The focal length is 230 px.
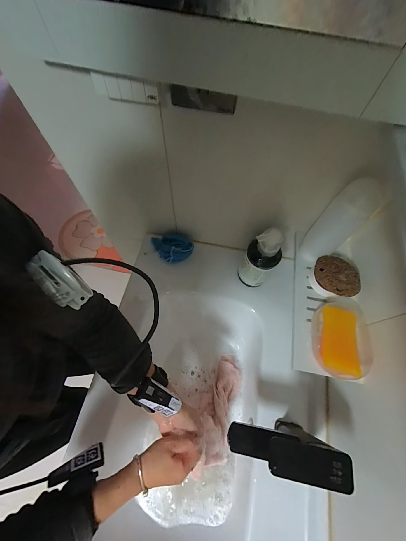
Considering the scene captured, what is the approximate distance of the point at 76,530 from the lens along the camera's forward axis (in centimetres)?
28.3

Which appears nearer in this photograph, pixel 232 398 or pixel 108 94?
pixel 108 94

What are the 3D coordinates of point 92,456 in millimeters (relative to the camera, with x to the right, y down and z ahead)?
(-160, 269, 329)

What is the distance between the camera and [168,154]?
400 millimetres

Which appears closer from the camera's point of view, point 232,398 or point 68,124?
point 68,124

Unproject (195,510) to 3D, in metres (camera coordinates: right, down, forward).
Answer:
(-0.016, 0.484, 0.458)

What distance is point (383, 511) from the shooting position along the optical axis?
34.2 centimetres

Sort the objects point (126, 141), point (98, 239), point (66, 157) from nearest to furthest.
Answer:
point (126, 141), point (66, 157), point (98, 239)

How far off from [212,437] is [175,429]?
0.099m

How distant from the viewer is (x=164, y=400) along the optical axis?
0.340 m

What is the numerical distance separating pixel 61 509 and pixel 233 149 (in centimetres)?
56.6

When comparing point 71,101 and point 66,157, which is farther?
point 66,157

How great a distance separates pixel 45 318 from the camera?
0.911 feet

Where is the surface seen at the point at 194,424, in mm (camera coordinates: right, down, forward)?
(-16, 273, 403)

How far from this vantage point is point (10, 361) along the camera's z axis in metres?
0.264

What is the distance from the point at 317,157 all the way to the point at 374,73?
18.7 centimetres

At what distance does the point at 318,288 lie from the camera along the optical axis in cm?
43.5

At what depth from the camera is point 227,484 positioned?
1.562ft

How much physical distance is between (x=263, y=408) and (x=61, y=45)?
63.7 cm

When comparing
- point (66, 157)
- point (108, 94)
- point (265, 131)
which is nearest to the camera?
point (108, 94)

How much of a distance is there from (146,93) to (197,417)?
1.664ft

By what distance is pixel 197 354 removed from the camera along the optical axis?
60.2 cm
